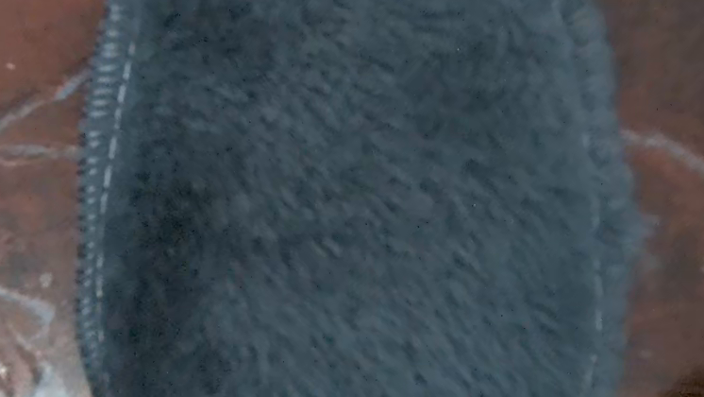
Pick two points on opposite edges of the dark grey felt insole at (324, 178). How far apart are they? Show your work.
True size ≈ 8.5 cm
Endpoints: (80, 178), (630, 178)
Size in the image = 630 - 80 = 550 px
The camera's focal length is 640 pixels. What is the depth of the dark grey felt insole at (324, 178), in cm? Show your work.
Depth = focal length * true size / size in the image = 640 * 8.5 / 550 = 9.9 cm
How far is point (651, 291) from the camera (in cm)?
10.2
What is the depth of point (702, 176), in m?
0.099
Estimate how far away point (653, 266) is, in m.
0.101
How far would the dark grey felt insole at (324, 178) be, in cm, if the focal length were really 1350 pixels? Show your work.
Depth = focal length * true size / size in the image = 1350 * 8.5 / 550 = 20.9 cm
